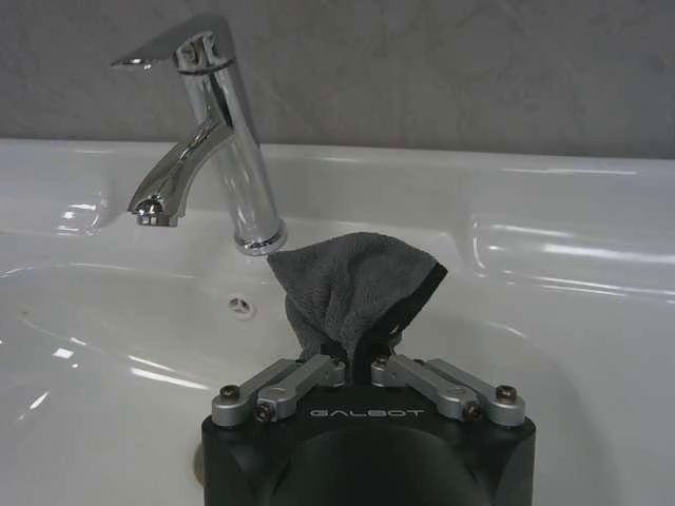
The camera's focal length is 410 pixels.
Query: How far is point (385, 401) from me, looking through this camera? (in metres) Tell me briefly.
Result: The depth is 0.134 m.
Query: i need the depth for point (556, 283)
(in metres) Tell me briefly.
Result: Somewhere near 0.304 m.
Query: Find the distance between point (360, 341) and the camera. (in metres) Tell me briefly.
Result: Maybe 0.179 m.
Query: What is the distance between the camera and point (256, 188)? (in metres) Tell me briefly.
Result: I'd estimate 0.329 m.
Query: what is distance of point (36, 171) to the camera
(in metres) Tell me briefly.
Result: 0.446 m from the camera.
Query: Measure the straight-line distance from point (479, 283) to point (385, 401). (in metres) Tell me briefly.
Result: It comes to 0.210 m.
